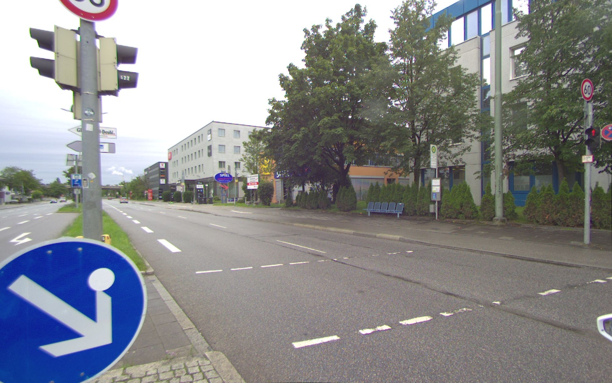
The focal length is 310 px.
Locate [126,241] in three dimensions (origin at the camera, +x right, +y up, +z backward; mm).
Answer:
(-5139, -1288, -8861)

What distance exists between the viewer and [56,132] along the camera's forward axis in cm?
139

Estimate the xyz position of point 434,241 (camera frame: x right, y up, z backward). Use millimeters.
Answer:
(4070, -1481, -10118)

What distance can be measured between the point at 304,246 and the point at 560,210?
940 centimetres

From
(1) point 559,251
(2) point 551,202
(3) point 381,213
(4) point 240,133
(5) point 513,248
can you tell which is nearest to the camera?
(1) point 559,251

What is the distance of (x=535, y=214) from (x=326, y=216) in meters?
10.1

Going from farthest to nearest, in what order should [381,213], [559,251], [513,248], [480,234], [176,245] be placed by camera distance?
[381,213] → [480,234] → [176,245] → [513,248] → [559,251]

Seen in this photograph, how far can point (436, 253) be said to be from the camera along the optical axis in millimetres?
8096

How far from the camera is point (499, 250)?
8421mm

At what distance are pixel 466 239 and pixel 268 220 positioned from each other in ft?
38.3

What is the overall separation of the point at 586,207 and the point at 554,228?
3.69 feet

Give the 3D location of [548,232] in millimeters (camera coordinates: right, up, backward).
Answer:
(7804, -1219, -10210)

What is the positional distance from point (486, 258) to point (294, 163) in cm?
1989

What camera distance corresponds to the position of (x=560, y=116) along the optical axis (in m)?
11.2

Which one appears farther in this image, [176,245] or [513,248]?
[176,245]

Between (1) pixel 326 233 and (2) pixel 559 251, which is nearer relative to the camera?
(2) pixel 559 251

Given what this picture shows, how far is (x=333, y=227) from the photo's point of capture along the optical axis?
559 inches

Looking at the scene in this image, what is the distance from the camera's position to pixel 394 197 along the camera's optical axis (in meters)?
17.5

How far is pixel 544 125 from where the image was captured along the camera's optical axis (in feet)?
38.6

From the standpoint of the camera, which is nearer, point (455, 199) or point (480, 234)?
point (480, 234)

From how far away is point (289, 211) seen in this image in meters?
22.5

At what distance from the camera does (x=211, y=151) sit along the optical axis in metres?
61.7

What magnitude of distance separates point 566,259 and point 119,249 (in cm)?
1041
